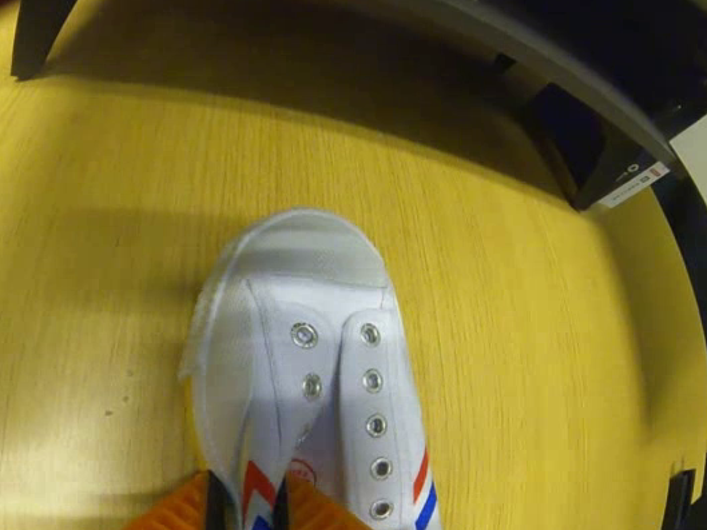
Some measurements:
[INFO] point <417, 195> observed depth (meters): 0.273
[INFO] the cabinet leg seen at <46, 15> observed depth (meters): 0.158
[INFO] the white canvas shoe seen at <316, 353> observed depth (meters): 0.146
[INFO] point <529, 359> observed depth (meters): 0.253
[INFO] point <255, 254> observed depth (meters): 0.154
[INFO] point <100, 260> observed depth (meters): 0.163
